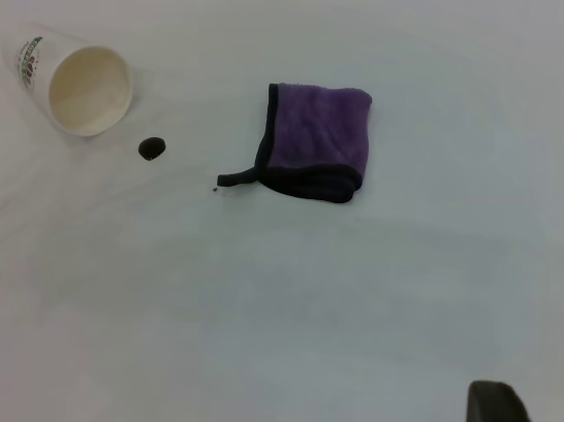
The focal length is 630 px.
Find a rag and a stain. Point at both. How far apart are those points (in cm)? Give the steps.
Rag: at (312, 138), depth ≈ 58.2 cm
Stain: at (151, 149), depth ≈ 60.8 cm
Gap across the image ≈ 15.6 cm
Depth gap = 60.8 − 58.2 = 2.6 cm
Total distance = √(gap across the image² + depth gap²) = √(15.6² + 2.6²) = 15.8 cm
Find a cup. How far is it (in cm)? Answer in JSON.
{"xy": [77, 83], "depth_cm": 60.8}
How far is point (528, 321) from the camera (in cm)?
50.2
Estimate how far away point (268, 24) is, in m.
0.691
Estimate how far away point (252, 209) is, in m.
0.568
